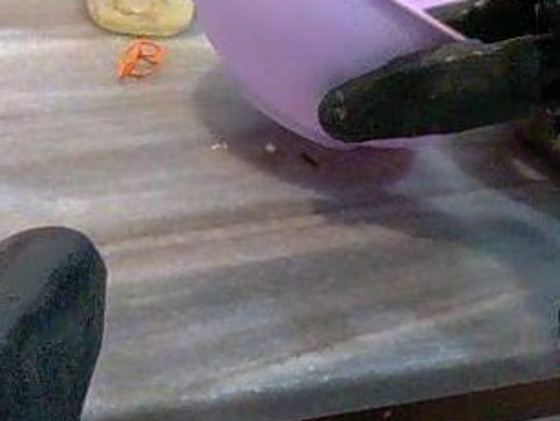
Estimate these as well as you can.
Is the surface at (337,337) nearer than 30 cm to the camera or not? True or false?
True
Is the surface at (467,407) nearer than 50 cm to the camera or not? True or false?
True
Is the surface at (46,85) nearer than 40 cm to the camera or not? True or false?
True
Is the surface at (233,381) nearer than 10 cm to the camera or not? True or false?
False
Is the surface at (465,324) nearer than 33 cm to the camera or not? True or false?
True
